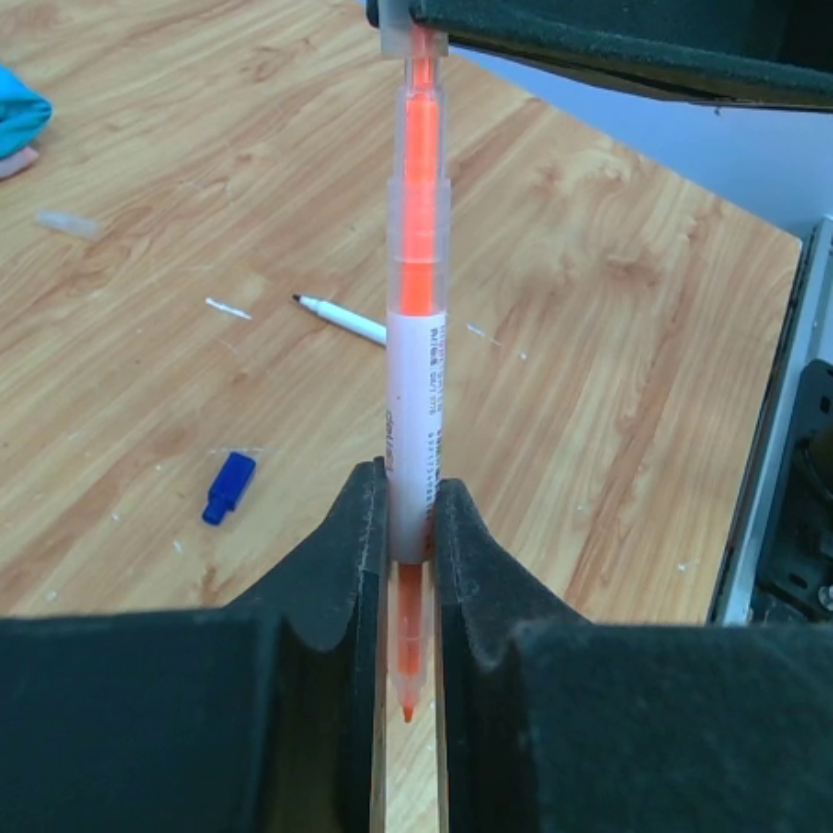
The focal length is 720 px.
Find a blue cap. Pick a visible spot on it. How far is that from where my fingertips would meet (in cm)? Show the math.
Where the fingertips would meet: at (414, 487), depth ≈ 14.9 cm
Blue cap: at (228, 488), depth ≈ 31.4 cm
Ahead = object depth - fingertip depth = 31.4 - 14.9 = 16.5 cm
Right of the fingertips ≈ -8.2 cm
Down from the fingertips ≈ 2.1 cm
Distance = √(ahead² + right² + down²) = √(16.5² + (-8.2)² + 2.1²) = 18.5 cm
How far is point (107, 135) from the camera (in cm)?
44.8
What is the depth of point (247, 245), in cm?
42.2
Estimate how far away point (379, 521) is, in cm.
11.8
